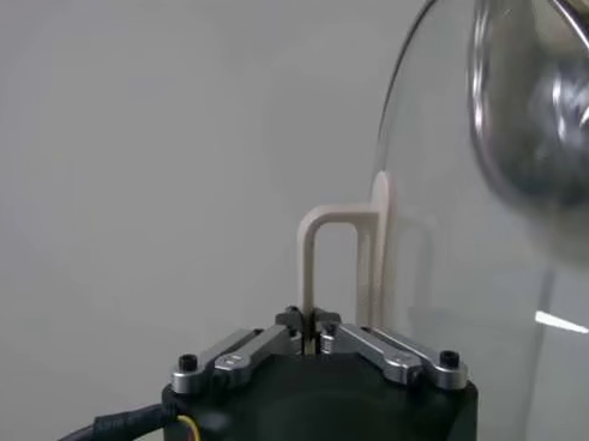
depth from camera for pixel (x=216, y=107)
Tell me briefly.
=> Its depth is about 22.1 in.
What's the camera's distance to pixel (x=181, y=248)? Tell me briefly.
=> About 23.5 in from the camera.
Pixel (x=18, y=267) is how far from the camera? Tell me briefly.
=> 24.5 in, roughly.
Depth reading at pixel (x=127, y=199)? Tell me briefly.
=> 23.3 in, roughly.
